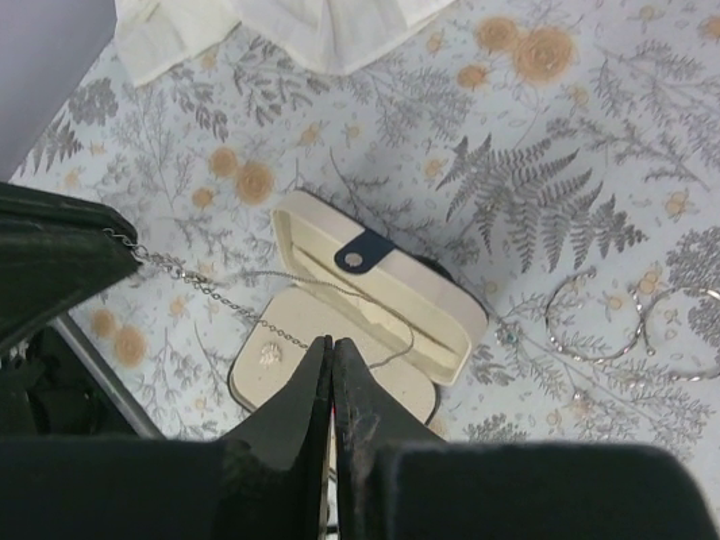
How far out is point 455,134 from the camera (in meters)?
0.437

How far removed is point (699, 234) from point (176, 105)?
0.464 m

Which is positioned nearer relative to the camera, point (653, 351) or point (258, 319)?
point (653, 351)

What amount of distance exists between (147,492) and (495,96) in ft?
1.460

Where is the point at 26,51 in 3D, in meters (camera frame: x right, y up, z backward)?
(-0.357, 0.233, -0.548)

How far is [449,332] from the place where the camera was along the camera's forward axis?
1.121 ft

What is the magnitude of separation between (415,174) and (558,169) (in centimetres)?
11.1

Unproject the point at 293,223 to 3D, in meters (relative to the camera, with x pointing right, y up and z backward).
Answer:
(-0.046, 0.032, -0.369)

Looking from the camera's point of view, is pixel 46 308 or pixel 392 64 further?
pixel 392 64

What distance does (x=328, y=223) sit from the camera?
1.082ft

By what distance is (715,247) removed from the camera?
378 millimetres

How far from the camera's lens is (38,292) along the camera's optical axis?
0.116 m

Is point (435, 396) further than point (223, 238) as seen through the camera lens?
No

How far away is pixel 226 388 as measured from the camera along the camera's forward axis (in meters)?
0.472

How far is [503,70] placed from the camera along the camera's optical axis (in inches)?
16.99

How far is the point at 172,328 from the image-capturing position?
1.622 feet

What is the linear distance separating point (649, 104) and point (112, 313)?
503 mm

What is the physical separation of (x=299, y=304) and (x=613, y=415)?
9.75 inches

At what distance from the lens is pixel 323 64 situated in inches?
17.97

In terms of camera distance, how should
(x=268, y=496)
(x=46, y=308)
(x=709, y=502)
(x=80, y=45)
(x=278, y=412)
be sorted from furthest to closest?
(x=80, y=45), (x=709, y=502), (x=46, y=308), (x=278, y=412), (x=268, y=496)

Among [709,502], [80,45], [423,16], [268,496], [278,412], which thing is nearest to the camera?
[268,496]

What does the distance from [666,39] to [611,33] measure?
0.126ft

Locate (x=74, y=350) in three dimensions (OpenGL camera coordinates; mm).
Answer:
(-285, -81, -513)
